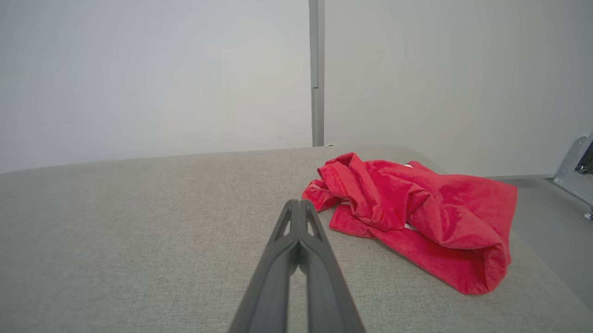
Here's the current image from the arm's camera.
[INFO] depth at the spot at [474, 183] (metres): 0.270
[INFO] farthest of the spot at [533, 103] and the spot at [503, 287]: spot at [533, 103]
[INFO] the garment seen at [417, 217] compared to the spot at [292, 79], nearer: garment seen at [417, 217]
